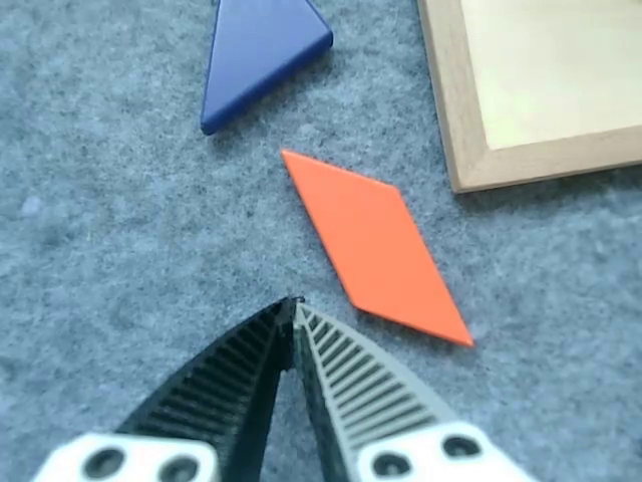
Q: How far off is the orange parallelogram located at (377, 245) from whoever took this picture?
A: 12.3 centimetres
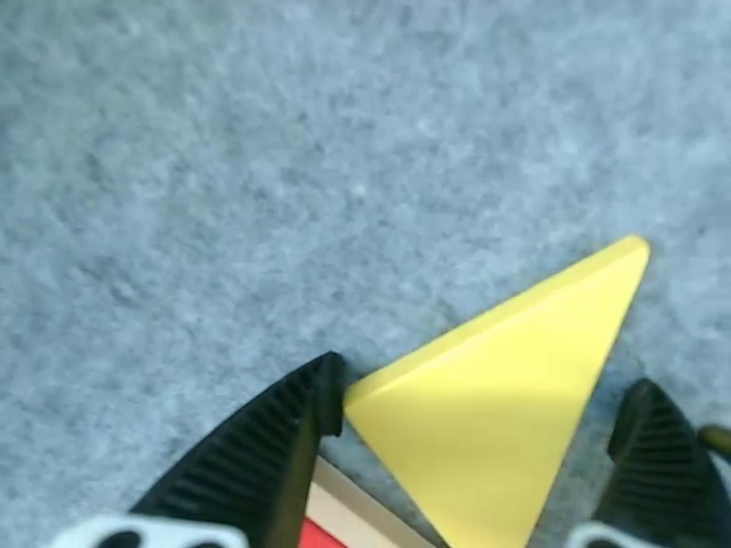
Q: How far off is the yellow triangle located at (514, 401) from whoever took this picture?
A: 10.5 centimetres
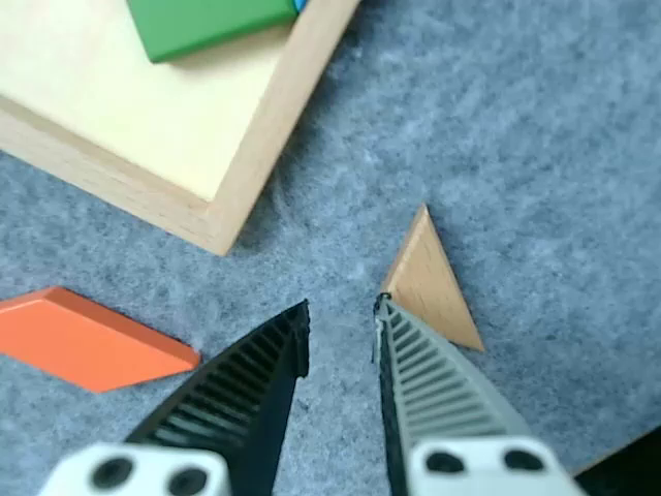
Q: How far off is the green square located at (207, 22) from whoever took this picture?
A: 10.3 centimetres
